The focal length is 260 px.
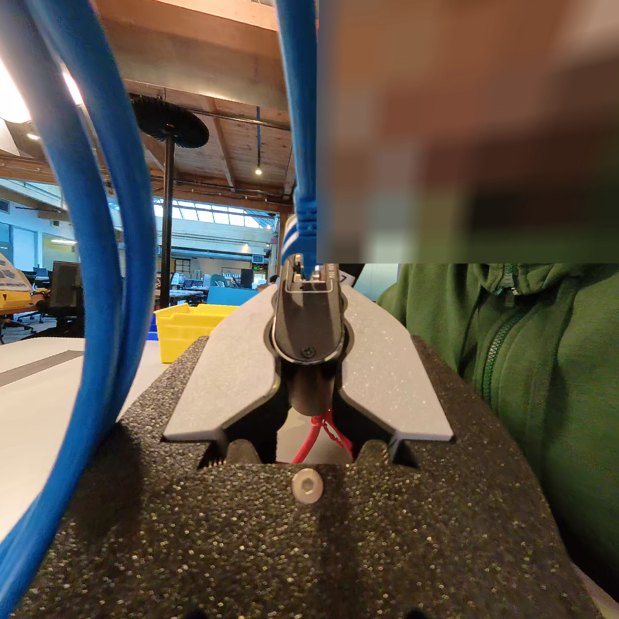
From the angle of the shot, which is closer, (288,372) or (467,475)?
(467,475)

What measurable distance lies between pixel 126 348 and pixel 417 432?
0.237ft

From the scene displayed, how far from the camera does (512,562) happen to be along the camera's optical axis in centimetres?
4.1

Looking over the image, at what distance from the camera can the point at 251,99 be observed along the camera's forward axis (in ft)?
6.477

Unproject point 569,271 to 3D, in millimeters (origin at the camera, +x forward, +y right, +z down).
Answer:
(222, 222, -33)

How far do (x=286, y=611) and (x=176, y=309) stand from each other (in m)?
0.651

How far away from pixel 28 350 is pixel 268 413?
72.5cm

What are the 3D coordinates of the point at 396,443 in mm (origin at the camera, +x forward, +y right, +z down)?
(62, 21, 32)

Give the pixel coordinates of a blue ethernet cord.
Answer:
[303, 134]

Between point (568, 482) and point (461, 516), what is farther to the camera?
point (568, 482)

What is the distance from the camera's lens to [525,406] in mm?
220

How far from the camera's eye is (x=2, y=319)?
391.2cm

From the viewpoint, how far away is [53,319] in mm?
4648

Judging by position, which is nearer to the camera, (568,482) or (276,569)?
(276,569)

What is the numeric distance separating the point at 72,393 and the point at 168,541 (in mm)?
448

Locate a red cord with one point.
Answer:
[312, 437]

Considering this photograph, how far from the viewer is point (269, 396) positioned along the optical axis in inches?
2.80

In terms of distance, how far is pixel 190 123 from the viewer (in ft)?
4.691

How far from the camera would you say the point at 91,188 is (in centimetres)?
4.3

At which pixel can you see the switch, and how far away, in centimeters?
(308, 325), 8.9 centimeters

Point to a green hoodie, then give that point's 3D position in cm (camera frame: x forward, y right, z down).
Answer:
[535,385], at (21.5, 18.8, 6.3)
